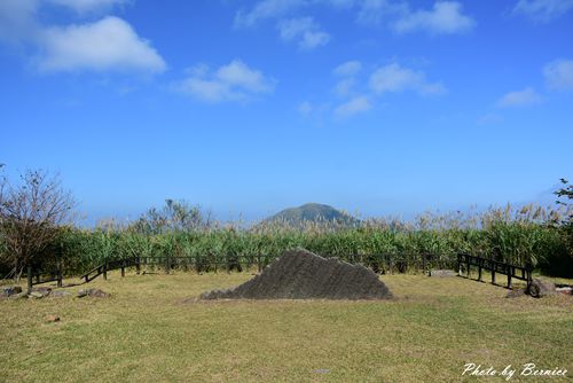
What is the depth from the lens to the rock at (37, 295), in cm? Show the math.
Edges: (29, 294), (44, 295)
Actual size parallel to the image plane ≈ 35.4 cm
Size in pixels = √((44 − 29)² + (295 − 294)²) = 15 px
Focal length ≈ 520 px
Depth = focal length × actual size ÷ size in pixels = 520 × 35.4 ÷ 15 = 1227.2 cm
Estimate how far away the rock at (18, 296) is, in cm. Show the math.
Edges: (9, 298), (27, 294)
Actual size parallel to the image plane ≈ 42.4 cm
Size in pixels = √((27 − 9)² + (298 − 294)²) = 18 px
Depth = focal length × actual size ÷ size in pixels = 520 × 42.4 ÷ 18 = 1224.9 cm
